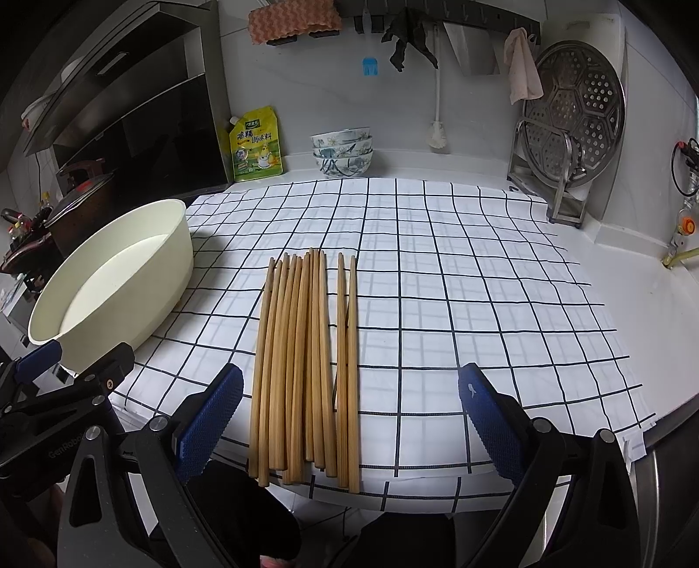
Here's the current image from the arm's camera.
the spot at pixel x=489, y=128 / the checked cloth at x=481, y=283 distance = 45.2 cm
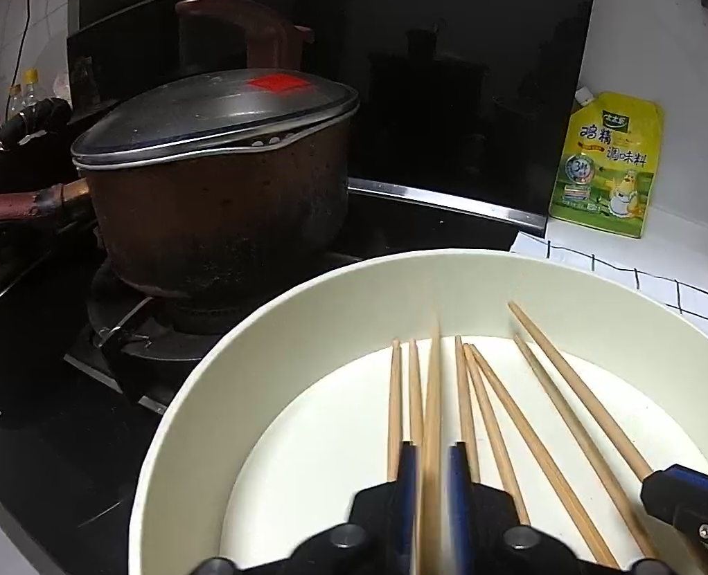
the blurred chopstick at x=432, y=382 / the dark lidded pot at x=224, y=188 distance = 15.1 cm
